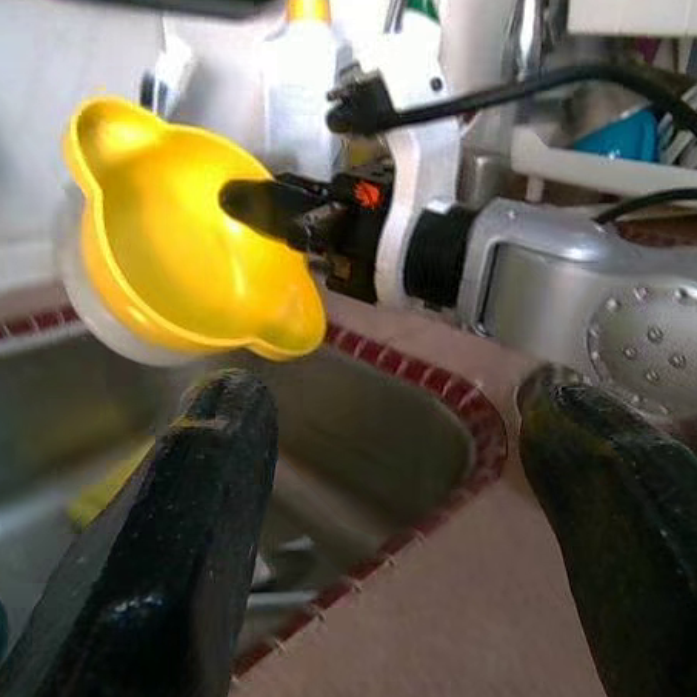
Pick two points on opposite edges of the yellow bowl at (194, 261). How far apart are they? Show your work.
Real span ≈ 12.5 cm
Edges: (131, 104), (229, 348)
Span in the image = sqrt((229 - 131)^2 + (348 - 104)^2) = 263 px
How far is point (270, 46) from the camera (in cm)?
54.2
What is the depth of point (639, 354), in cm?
22.3
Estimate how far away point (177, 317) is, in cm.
30.8
